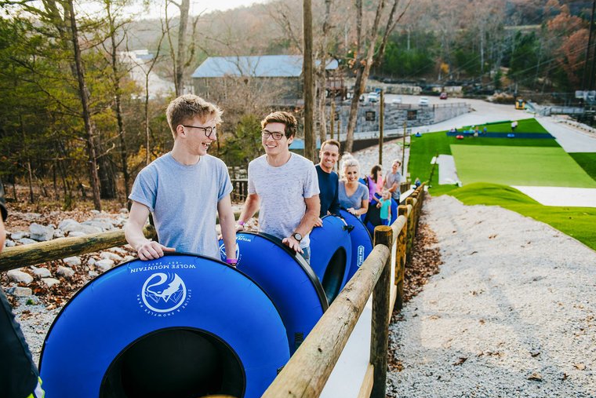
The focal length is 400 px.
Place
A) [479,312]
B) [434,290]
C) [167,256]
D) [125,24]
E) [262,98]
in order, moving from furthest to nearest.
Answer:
[262,98] → [125,24] → [434,290] → [479,312] → [167,256]

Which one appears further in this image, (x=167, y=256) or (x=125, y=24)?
(x=125, y=24)

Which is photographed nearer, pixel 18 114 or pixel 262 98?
pixel 18 114

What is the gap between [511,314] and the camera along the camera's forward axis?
4.37 metres

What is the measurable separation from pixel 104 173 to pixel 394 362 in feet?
57.8

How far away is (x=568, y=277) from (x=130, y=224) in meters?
5.20

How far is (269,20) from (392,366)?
39553mm

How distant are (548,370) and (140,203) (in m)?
3.37

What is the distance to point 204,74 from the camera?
47.6m

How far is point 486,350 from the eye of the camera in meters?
3.74

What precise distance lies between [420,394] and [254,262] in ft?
5.79

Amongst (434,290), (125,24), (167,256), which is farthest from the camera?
(125,24)

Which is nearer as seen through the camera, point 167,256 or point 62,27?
point 167,256

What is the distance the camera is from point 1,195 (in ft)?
3.72

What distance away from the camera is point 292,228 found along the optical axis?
3430mm

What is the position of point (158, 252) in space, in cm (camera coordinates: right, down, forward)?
(-70, 27, 201)

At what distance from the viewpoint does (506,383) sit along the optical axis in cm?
320

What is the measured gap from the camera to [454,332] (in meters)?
4.32

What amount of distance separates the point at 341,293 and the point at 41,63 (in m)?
14.3

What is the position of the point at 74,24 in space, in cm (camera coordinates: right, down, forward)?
(-611, -475, 1094)

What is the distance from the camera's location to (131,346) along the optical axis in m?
1.96

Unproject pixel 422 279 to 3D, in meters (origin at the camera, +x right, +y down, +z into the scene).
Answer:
(2.19, 1.42, 7.06)

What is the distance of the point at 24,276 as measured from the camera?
16.6 feet
